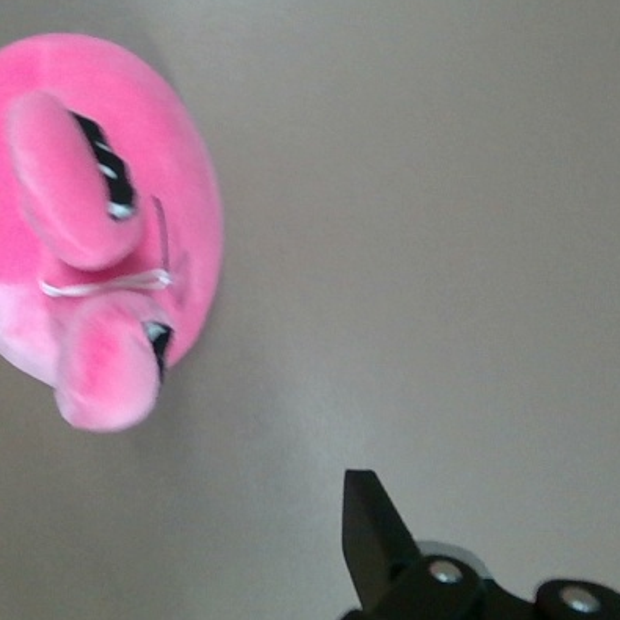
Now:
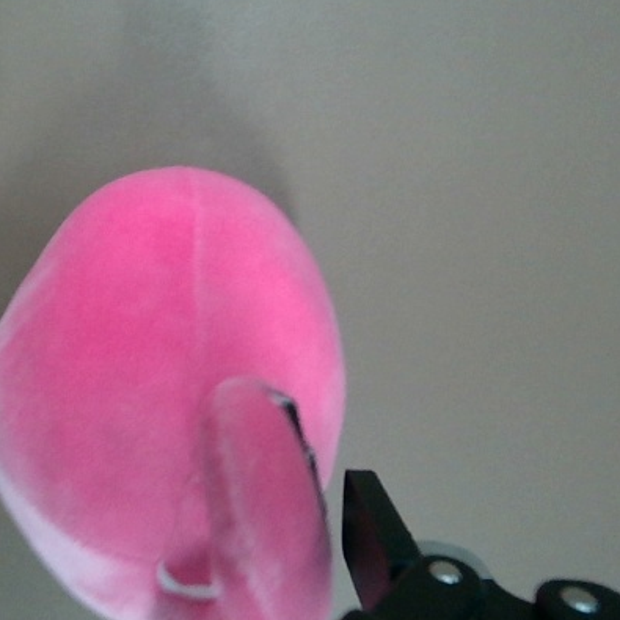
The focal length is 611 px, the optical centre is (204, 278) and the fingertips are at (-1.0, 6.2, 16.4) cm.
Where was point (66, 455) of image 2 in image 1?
out of view
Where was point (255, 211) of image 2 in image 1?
[94, 43]
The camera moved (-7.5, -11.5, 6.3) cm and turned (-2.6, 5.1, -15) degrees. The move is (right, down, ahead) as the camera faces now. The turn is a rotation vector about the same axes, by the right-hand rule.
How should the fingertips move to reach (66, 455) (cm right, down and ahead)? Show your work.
Same point in image 1: out of view, so can't triangulate
Depth by eye ~ 18.2 cm
Right of the camera = (x - centre x) * depth / focal length = (66 - 204) * 18.2 / 611 = -4.1 cm
Down from the camera = (y - centre y) * depth / focal length = (455 - 278) * 18.2 / 611 = 5.3 cm
From the fingertips = (right, down, depth) - fingertips = (-4.1, 5.3, 18.2) - (-1.0, 6.2, 16.4) = (-3.1, -0.9, 1.8) cm
Would the fingertips close on that exact spot? no
